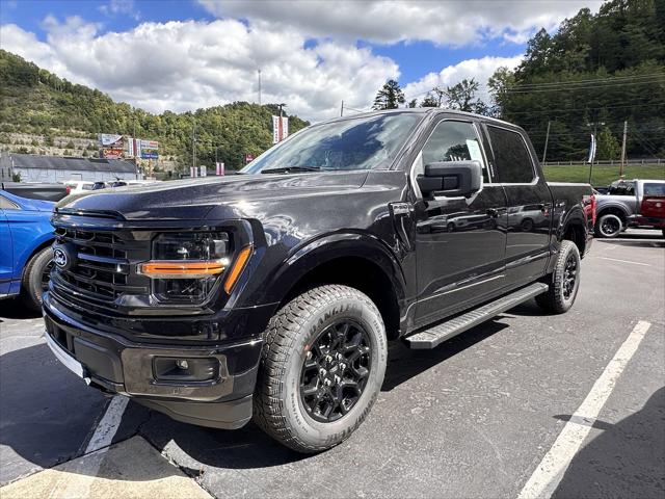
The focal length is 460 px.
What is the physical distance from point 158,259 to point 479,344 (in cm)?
322

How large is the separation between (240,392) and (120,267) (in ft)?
2.53

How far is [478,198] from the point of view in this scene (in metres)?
3.41

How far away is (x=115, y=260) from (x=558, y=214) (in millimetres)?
4340

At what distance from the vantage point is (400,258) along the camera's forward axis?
276 centimetres

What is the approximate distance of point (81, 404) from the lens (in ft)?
10.1

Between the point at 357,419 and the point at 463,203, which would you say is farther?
the point at 463,203

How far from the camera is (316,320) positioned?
7.54 feet

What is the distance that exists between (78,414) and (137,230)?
1683 millimetres

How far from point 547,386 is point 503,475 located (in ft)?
4.20

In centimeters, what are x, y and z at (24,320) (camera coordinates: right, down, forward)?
(-341, 79, 510)

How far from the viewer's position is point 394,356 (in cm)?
402

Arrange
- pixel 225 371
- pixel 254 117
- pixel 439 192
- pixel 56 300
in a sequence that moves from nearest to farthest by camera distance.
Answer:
pixel 225 371 < pixel 56 300 < pixel 439 192 < pixel 254 117

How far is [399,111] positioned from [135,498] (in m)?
2.94

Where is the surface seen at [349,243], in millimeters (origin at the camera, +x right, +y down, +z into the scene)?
(91, -30, 2445)

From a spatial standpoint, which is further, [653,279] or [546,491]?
[653,279]

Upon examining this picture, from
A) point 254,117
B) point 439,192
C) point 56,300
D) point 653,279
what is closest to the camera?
point 56,300

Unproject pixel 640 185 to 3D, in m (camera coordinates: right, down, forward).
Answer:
(9.78, -2.03, 14.62)

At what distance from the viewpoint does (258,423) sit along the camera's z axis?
7.50ft

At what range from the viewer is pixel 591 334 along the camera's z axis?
4.60 meters

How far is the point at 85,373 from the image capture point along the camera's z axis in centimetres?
222

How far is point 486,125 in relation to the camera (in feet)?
13.0

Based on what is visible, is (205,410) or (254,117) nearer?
(205,410)
